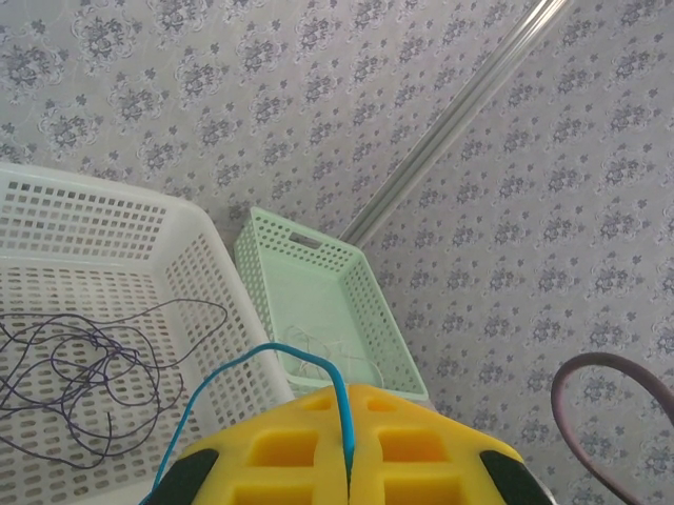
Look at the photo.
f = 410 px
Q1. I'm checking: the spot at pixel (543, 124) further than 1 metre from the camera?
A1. No.

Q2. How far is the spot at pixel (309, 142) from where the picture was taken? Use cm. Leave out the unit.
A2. 72.4

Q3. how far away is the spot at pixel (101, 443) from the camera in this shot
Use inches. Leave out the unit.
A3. 14.6

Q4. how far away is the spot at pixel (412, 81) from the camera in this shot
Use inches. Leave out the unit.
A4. 29.0

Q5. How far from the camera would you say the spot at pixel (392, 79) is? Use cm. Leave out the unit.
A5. 70.9

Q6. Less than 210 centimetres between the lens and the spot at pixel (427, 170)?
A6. Yes.

